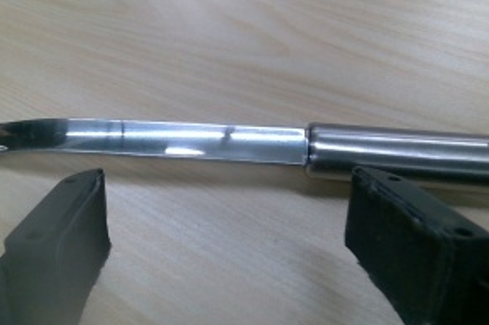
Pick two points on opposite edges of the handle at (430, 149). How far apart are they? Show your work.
True size ~ 1.7 cm
Opposite edges: (429, 180), (432, 133)
Size in the image = sqrt((432 - 429)**2 + (180 - 133)**2) = 47 px
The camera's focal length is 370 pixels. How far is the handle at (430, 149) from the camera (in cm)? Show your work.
Distance = focal length * true size / size in the image = 370 * 1.7 / 47 = 13.4 cm
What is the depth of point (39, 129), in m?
0.164
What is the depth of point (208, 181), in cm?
14.8
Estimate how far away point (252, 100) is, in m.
0.164
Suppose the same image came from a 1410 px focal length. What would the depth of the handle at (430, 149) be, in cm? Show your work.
Distance = focal length * true size / size in the image = 1410 * 1.7 / 47 = 51.0 cm
